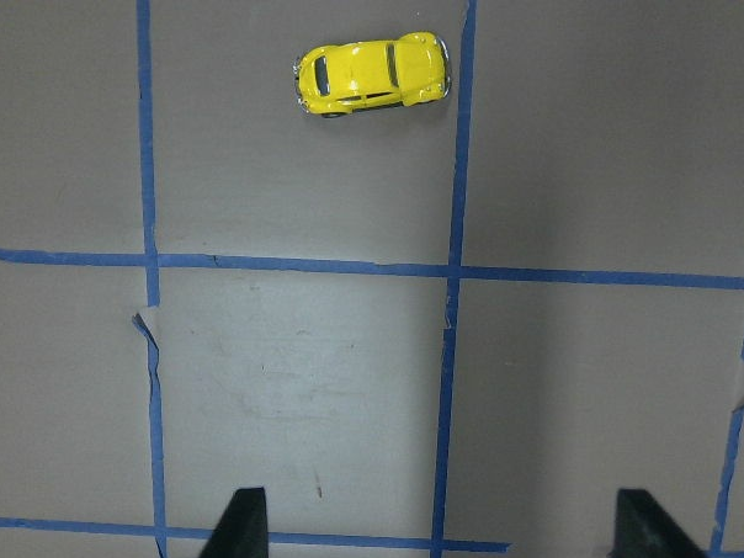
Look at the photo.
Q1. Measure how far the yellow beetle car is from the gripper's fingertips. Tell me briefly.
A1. About 32 cm straight-line.

